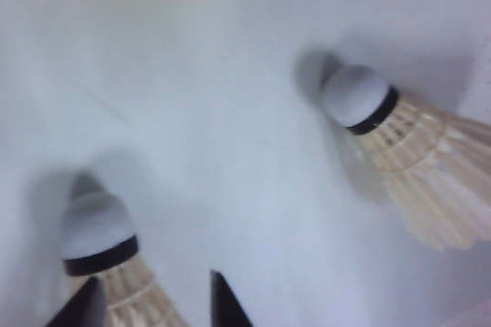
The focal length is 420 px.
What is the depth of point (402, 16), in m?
0.204
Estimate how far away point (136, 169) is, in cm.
16.7
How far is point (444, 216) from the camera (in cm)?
17.8
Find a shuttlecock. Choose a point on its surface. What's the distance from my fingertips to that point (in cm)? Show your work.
Where the fingertips would meet: pixel (158, 286), depth ≈ 9.5 cm
Shuttlecock: pixel (429, 153), depth ≈ 17.5 cm
Forward = object depth - fingertip depth = 17.5 - 9.5 = 8.0 cm
Right of the fingertips ≈ 10.4 cm
Down from the fingertips ≈ -2.3 cm
Straight-line distance = √(forward² + right² + down²) = √(8.0² + 10.4² + (-2.3)²) = 13.3 cm
